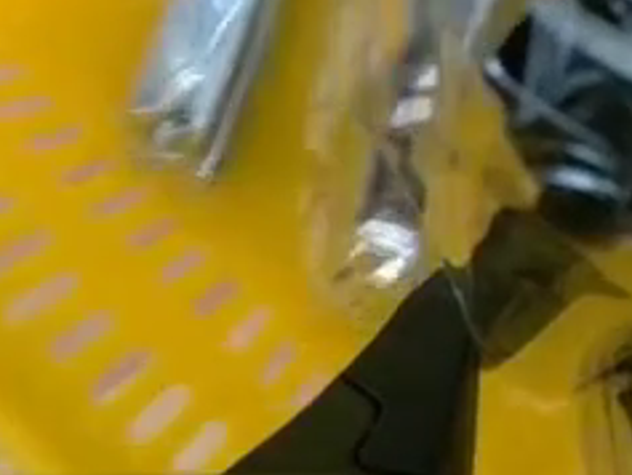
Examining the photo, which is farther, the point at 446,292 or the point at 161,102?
the point at 161,102

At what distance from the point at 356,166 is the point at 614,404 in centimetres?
6.4

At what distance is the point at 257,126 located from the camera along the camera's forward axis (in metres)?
0.141

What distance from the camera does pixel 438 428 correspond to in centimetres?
6.9

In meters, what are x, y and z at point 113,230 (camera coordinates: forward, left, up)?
(0.134, 0.029, 0.001)

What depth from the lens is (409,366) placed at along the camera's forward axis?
80mm

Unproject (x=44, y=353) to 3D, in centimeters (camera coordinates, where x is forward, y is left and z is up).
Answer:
(11.5, 3.3, -1.4)

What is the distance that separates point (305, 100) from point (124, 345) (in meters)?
0.046

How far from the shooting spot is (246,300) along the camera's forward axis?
0.465 feet

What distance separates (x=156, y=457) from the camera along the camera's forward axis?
11.4 cm

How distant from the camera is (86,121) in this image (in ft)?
0.471

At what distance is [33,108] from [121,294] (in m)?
0.035

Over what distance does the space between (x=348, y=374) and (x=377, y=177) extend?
0.186ft

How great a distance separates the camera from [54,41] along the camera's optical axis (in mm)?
146

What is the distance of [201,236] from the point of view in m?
0.143

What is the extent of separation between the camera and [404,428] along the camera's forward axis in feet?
0.226

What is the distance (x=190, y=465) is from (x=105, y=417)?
12 mm

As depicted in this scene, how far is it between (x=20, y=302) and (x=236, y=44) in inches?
1.82

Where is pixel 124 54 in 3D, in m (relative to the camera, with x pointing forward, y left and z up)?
(0.144, 0.031, 0.030)
